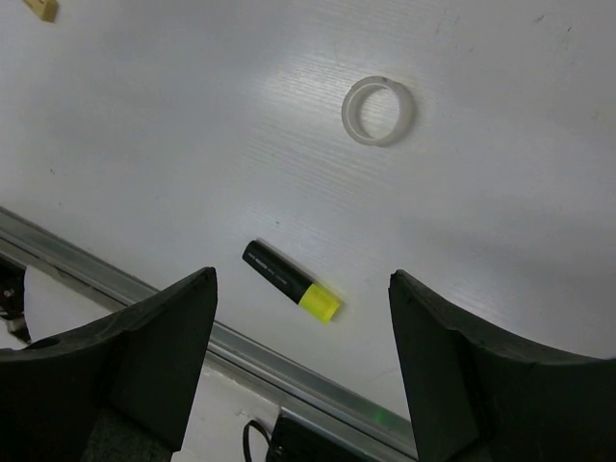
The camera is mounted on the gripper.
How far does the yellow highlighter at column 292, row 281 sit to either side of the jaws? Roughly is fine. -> left: 2 cm
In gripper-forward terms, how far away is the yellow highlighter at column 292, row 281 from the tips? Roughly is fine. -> ~11 cm
